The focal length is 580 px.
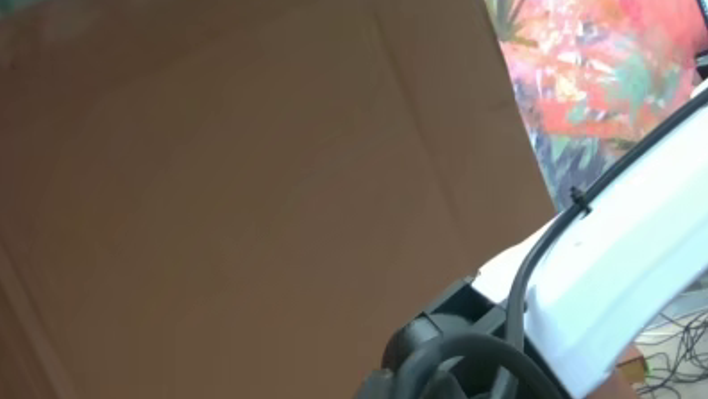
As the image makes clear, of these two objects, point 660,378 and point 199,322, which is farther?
point 660,378

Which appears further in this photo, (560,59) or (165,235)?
(560,59)

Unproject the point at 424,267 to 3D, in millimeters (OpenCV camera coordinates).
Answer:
(105, 99, 846)

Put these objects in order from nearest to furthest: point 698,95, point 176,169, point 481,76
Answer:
point 698,95, point 481,76, point 176,169

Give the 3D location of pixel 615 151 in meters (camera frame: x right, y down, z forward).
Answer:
(1.158, -0.214, 2.451)

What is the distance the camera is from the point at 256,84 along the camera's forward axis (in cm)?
83.5

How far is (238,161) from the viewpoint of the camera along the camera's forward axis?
0.853 meters

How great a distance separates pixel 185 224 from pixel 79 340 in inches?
9.72

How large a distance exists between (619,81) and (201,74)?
82.47 inches

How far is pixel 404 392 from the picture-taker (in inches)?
3.38

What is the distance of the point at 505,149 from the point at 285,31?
350 mm

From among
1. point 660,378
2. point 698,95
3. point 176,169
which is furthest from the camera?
point 660,378

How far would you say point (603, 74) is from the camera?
7.883 feet

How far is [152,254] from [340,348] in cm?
30.9

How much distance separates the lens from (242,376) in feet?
2.960

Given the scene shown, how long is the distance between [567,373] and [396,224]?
0.610m

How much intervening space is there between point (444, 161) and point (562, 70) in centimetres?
186.1

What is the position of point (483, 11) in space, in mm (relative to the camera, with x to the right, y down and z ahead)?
(180, -259, 783)

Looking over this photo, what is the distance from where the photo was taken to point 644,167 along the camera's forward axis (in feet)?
0.825

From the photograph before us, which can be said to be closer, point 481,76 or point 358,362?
point 481,76

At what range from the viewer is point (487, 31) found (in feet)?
2.577

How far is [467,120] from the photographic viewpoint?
2.648 feet

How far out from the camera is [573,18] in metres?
2.389
